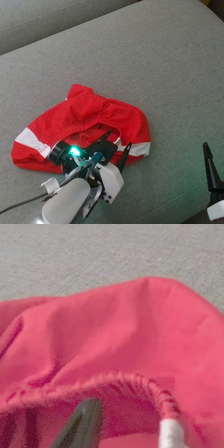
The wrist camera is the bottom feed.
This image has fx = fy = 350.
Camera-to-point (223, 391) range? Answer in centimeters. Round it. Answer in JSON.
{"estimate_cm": 12}
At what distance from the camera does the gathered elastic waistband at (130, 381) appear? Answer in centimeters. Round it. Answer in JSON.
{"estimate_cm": 13}
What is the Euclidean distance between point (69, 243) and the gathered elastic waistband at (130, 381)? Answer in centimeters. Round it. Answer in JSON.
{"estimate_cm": 20}
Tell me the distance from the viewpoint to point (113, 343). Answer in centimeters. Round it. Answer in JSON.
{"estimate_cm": 14}
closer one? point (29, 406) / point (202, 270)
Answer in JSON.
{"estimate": "point (29, 406)"}
